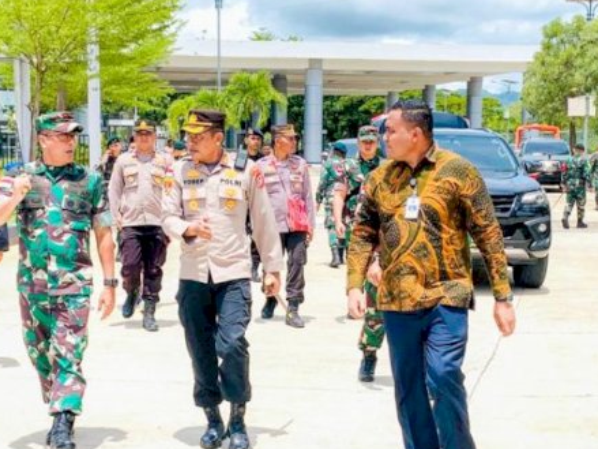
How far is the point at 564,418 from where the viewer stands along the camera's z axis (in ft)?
20.3

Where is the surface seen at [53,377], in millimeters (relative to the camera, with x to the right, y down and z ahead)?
(-1267, 789, 5354)

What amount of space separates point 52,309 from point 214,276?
85 cm

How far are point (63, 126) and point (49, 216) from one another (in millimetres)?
469

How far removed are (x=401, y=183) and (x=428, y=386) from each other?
902 millimetres

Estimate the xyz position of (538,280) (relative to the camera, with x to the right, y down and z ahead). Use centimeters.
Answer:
(267, 63, 1193)

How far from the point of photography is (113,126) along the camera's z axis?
60084 millimetres

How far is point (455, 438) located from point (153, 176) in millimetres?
5275

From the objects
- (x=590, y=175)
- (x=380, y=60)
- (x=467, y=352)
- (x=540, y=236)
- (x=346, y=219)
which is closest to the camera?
(x=467, y=352)

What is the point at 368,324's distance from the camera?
7042 millimetres

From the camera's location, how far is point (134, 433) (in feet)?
18.9

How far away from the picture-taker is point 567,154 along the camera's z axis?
36.9 metres

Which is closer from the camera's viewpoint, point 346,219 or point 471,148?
point 346,219

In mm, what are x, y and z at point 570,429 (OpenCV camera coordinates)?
(1510, 1141, 5965)

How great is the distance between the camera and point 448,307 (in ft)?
15.1

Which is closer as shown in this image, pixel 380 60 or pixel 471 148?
pixel 471 148

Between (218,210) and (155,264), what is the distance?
3.89 meters

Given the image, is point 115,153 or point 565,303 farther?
point 115,153

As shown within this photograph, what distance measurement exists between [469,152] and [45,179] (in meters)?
8.22

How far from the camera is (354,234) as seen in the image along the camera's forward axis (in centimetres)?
496

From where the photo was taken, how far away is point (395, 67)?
1990 inches

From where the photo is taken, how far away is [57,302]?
5.31 metres

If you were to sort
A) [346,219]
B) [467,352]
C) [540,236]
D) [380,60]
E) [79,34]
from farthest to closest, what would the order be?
[380,60] → [79,34] → [540,236] → [346,219] → [467,352]
